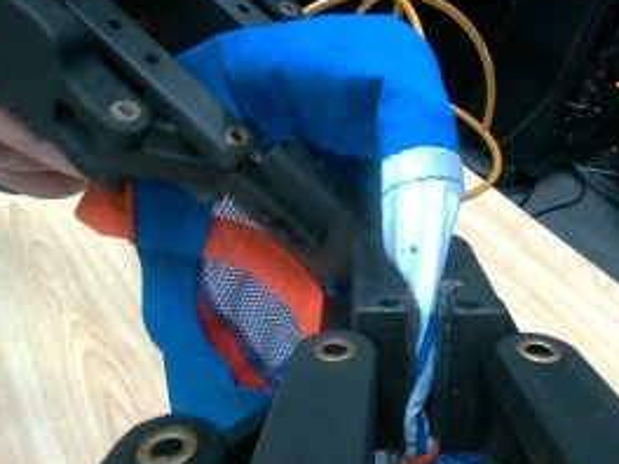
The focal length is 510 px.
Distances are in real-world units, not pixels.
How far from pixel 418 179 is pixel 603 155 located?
7.412ft

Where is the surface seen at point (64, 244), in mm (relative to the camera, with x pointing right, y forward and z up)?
(-202, 443, -11)

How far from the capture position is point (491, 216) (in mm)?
569

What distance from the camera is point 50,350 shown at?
0.366m

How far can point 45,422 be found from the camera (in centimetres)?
32.6

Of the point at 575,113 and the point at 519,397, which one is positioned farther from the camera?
the point at 575,113

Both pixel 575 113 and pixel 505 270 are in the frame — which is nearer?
pixel 505 270

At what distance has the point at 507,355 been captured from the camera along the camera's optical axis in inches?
2.64

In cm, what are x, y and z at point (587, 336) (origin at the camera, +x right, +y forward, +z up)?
(25.7, 44.7, -9.6)

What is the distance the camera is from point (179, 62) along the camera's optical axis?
0.367 ft

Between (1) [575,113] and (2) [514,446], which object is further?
(1) [575,113]

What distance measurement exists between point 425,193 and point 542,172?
6.255 ft

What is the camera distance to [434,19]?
155.2 centimetres

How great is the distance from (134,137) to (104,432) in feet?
0.915

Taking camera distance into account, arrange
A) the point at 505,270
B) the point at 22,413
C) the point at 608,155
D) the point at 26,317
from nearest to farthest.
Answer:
the point at 22,413, the point at 26,317, the point at 505,270, the point at 608,155

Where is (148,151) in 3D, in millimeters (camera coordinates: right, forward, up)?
(-33, 111, 17)

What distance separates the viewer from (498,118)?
1630 mm

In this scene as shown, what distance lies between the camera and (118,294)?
1.353 feet

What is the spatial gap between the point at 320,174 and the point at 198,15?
0.228 feet

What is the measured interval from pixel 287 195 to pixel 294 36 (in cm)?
3.1

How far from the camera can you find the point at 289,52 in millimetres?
98

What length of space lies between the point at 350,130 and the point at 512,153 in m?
1.746

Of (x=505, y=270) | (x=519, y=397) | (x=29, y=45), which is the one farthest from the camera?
(x=505, y=270)
